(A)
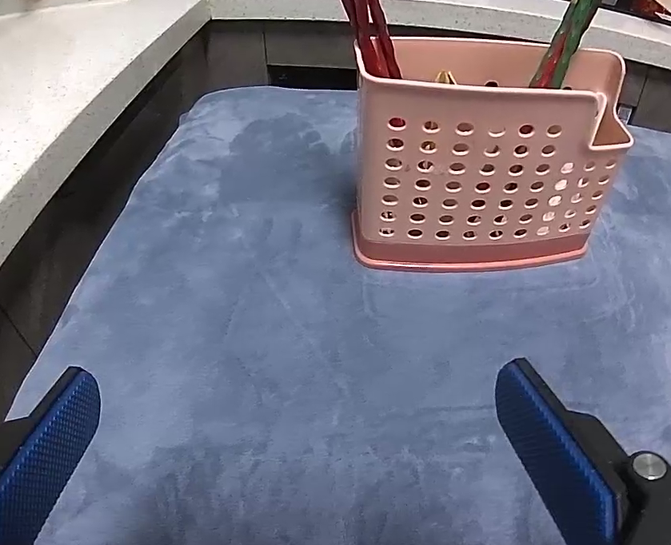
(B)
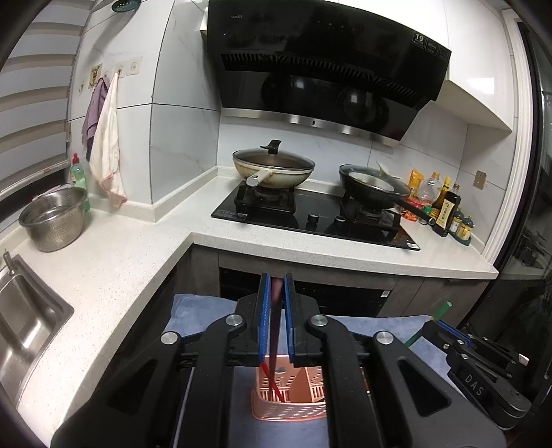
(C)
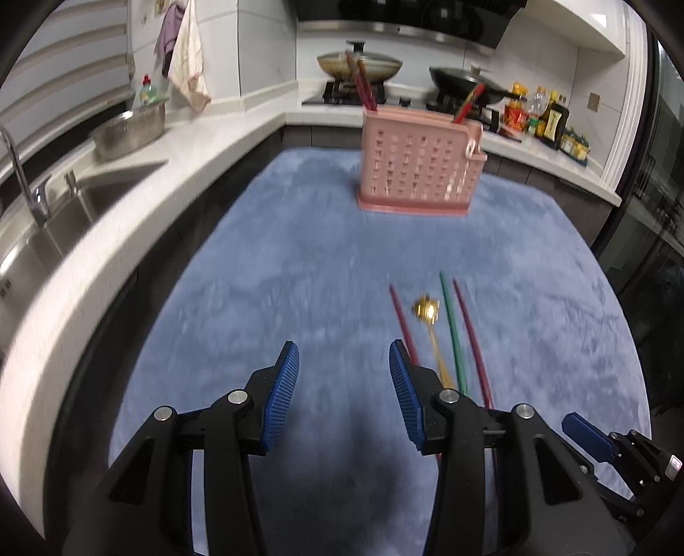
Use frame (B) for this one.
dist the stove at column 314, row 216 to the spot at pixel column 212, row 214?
A string stretched from the stove at column 314, row 216 to the spot at pixel column 212, row 214 would measure 33.6 cm.
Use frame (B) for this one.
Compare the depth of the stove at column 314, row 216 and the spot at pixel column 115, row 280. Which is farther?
Between the stove at column 314, row 216 and the spot at pixel column 115, row 280, the object deeper in the scene is the stove at column 314, row 216.
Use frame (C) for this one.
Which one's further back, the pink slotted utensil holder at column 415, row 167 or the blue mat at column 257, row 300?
When the pink slotted utensil holder at column 415, row 167 and the blue mat at column 257, row 300 are compared by camera distance, the farther is the pink slotted utensil holder.
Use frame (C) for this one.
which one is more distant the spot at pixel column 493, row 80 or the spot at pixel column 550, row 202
Looking at the spot at pixel column 493, row 80 and the spot at pixel column 550, row 202, the one further back is the spot at pixel column 493, row 80.
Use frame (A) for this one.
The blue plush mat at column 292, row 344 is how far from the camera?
From the lens, the blue plush mat at column 292, row 344 is about 30.8 cm away.
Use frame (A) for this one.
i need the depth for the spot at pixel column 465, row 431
The camera sees the spot at pixel column 465, row 431 at a depth of 26.9 cm.
